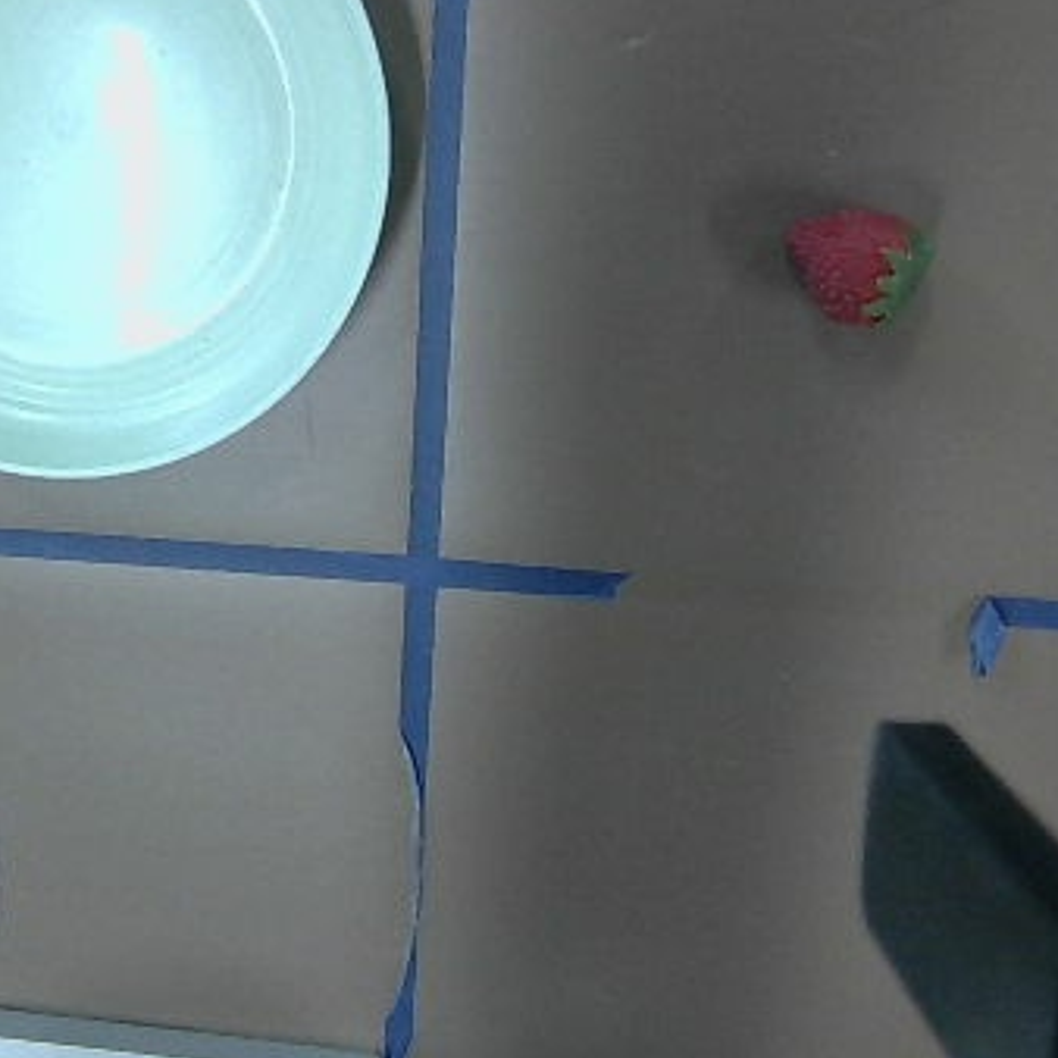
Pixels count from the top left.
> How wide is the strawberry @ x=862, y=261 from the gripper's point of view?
32 mm
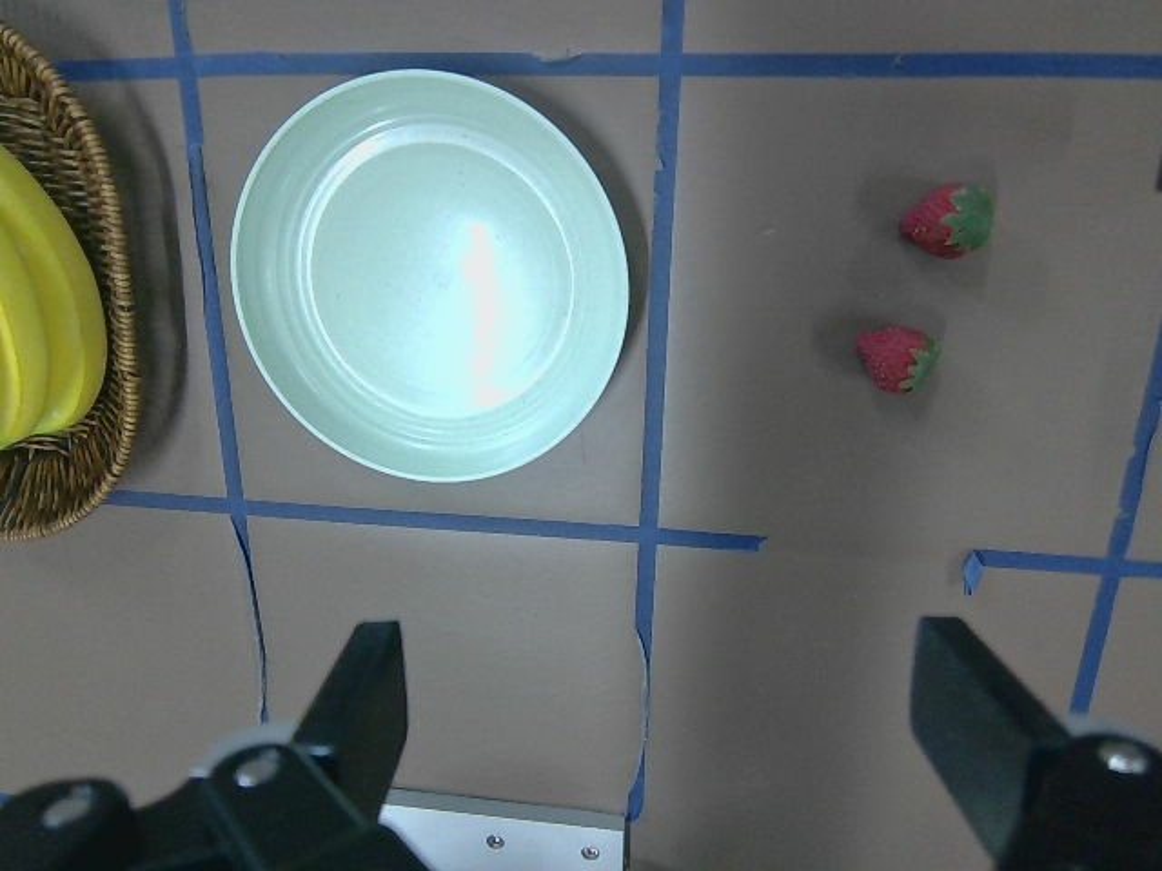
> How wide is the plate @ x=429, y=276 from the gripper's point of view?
194 mm
